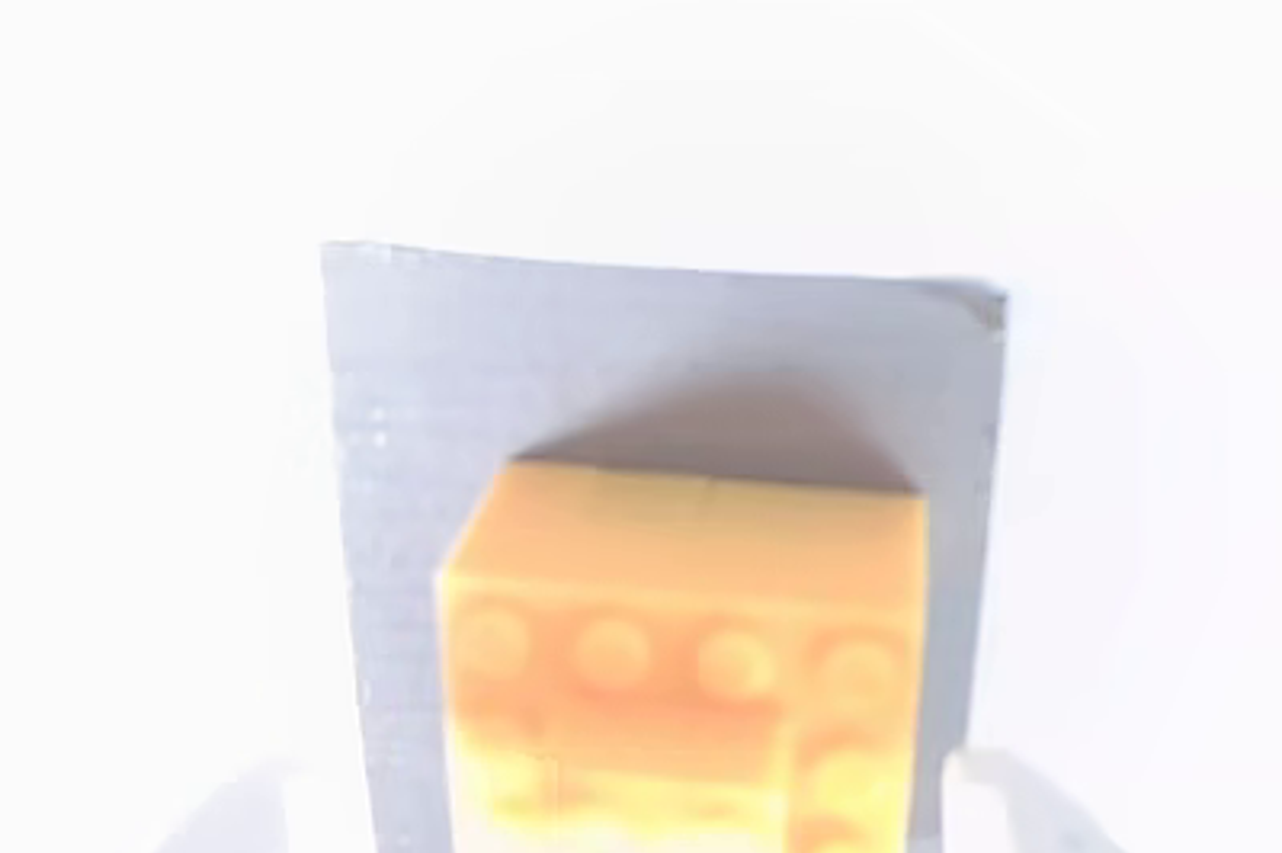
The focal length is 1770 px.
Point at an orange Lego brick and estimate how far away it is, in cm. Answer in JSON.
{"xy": [681, 655], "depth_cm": 11.4}
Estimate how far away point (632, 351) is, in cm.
12.7
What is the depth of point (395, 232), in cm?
12.5
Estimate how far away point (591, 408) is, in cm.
12.9
